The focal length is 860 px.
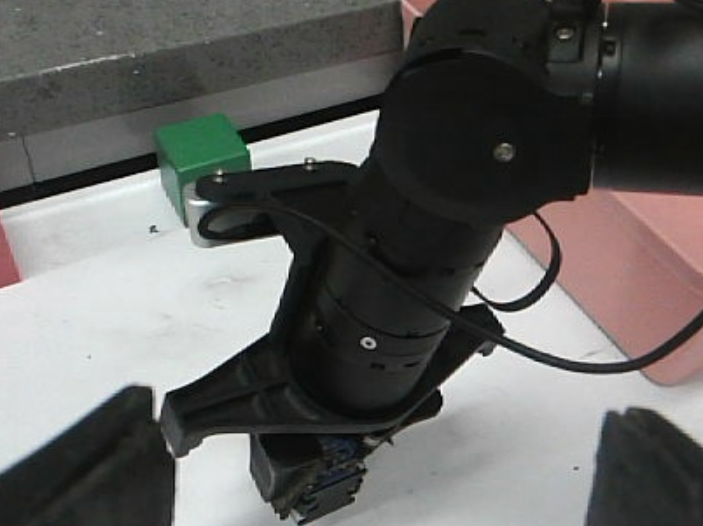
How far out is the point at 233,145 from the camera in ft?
1.813

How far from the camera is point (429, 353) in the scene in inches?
12.95

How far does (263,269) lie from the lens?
54.3 cm

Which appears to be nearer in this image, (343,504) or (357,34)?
(343,504)

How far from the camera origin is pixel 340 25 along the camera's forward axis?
23.55 inches

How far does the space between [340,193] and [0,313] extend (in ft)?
0.920

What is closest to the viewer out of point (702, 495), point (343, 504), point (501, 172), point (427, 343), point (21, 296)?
point (702, 495)

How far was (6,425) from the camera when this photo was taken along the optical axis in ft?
1.502

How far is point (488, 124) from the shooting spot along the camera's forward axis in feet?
0.781

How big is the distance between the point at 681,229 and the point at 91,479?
552 millimetres

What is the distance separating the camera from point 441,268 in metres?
0.288

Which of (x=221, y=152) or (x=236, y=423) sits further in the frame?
(x=221, y=152)

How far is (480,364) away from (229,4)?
300mm

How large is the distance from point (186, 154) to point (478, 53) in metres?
0.347

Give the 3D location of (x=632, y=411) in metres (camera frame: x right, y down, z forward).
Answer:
(0.033, 0.017, 0.098)

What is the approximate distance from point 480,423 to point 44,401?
0.233 meters

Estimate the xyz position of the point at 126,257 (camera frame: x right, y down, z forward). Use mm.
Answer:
(-141, -3, 548)

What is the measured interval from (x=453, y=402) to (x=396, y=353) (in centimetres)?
16.7

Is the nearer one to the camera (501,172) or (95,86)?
(501,172)

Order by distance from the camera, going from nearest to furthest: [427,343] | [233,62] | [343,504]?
[427,343]
[343,504]
[233,62]

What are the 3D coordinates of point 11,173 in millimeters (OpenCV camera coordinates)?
(-217, -57, 566)

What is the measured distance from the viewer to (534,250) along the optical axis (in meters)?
0.549

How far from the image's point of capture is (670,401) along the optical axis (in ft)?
1.565
